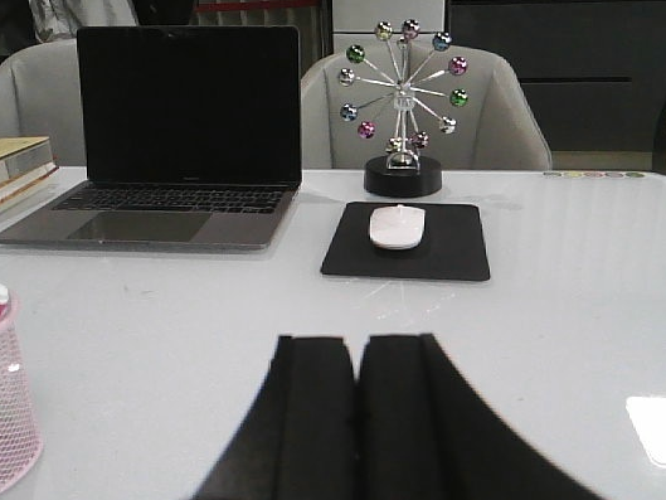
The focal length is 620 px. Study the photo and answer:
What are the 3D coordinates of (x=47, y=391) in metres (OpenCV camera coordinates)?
(-0.201, 0.099, 0.452)

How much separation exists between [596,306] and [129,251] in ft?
1.521

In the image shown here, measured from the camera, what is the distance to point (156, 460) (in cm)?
38.6

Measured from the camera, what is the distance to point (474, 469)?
0.080 m

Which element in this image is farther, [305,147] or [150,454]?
[305,147]

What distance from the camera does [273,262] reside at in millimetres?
633

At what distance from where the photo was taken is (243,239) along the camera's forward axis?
2.179 feet

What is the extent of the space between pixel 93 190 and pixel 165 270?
26.9cm

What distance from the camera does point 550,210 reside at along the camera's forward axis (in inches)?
29.36

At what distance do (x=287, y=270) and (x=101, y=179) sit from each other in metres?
0.391

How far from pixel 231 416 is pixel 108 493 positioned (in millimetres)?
86

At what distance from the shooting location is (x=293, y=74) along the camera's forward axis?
79.2 centimetres

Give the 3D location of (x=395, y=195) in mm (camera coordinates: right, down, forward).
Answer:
(82, -70, 800)

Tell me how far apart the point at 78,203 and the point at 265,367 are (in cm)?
43.1

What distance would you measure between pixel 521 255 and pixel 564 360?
0.619 ft

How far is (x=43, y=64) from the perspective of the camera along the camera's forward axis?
3.912 ft

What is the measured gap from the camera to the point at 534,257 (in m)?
0.630

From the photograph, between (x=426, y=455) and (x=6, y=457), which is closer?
(x=426, y=455)

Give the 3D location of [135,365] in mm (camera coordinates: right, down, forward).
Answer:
(-148, 86, 476)

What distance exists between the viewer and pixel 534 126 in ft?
3.078

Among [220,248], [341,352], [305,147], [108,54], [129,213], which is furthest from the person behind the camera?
[305,147]

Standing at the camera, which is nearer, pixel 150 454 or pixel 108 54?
pixel 150 454

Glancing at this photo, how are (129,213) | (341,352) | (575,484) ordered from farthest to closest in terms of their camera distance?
(129,213) → (341,352) → (575,484)
